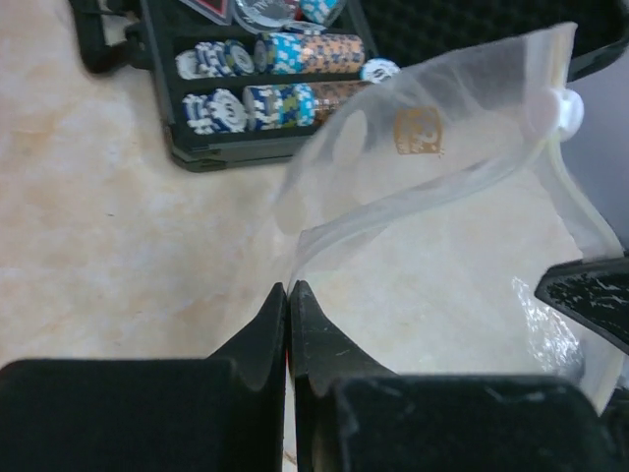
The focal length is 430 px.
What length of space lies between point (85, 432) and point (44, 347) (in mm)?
333

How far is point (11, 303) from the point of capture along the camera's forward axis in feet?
0.98

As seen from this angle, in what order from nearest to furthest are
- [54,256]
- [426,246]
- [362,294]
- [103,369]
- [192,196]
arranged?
[103,369] < [54,256] < [192,196] < [362,294] < [426,246]

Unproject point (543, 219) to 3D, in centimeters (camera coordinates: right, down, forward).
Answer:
(27.8, -2.0, 53.0)

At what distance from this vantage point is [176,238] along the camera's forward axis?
14.12 inches

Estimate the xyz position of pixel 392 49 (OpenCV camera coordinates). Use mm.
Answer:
(79, -191, 438)

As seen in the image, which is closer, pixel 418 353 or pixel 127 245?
pixel 127 245

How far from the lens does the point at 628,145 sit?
1.850 ft

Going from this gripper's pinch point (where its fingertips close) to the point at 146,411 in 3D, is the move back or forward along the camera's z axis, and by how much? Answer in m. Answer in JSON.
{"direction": "back", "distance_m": 0.118}

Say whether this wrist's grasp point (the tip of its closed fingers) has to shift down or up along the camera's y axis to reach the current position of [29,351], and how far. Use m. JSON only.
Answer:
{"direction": "down", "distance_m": 0.065}

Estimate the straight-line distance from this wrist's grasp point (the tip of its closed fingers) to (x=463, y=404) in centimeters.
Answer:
11.8

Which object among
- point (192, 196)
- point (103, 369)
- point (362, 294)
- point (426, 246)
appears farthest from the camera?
point (426, 246)

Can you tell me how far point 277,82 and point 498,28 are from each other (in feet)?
0.72

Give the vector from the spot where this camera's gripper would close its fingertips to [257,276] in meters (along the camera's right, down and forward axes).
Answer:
(-0.043, 0.017, 0.227)

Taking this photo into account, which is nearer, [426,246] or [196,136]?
[196,136]

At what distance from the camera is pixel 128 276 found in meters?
0.34

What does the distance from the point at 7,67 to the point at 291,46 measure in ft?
0.80

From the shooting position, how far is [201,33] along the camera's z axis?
1.201 feet

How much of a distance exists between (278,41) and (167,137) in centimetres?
13.0

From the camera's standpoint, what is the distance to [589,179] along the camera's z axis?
619mm

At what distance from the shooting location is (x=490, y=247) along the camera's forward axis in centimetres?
48.7

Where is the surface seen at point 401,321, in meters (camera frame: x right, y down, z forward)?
(0.084, 0.083, 0.418)

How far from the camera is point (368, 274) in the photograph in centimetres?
41.8

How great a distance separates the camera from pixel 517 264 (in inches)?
19.46

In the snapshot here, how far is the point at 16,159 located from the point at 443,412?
395mm

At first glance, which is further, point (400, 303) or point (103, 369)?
point (400, 303)

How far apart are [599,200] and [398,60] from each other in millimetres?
391
